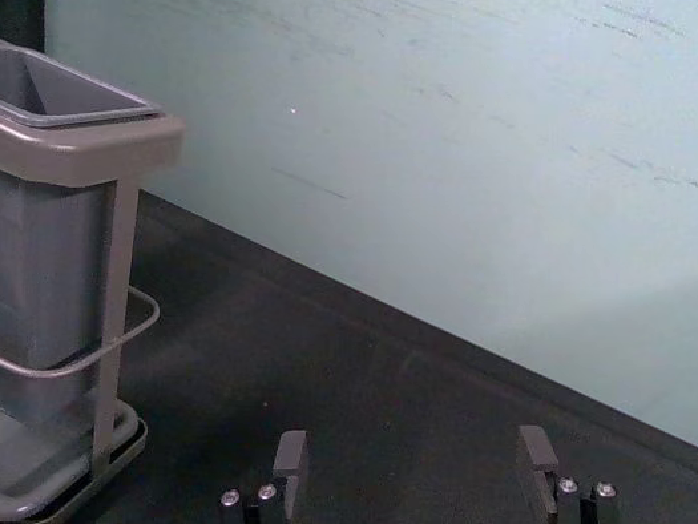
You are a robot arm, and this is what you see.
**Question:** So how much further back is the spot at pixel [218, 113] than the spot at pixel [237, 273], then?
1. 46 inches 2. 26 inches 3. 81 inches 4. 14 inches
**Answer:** 4

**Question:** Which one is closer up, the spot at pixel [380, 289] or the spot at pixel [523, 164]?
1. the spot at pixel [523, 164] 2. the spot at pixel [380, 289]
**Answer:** 1

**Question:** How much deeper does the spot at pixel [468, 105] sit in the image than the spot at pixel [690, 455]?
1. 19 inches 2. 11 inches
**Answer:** 2

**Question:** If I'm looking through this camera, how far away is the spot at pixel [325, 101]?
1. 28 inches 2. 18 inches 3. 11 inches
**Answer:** 1

